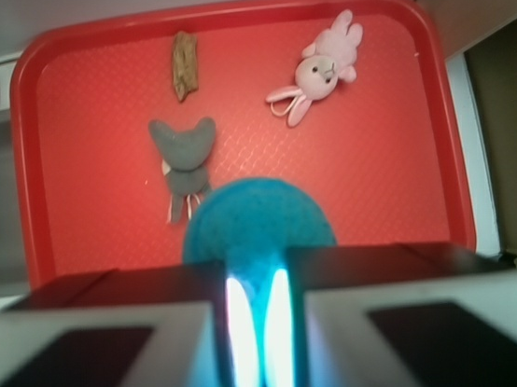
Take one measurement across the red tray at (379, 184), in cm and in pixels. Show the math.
Real size ~ 41.9 cm
Opposite edges: (14, 155), (454, 116)
Size in the image = sqrt((454 - 14)**2 + (155 - 116)**2) = 442 px
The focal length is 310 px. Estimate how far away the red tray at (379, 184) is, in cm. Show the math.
Depth = focal length * real size / size in the image = 310 * 41.9 / 442 = 29.4 cm
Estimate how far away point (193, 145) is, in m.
0.251
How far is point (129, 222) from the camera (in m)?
0.283
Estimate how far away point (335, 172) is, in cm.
29.8
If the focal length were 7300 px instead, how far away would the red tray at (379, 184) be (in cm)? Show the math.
Depth = focal length * real size / size in the image = 7300 * 41.9 / 442 = 692.0 cm
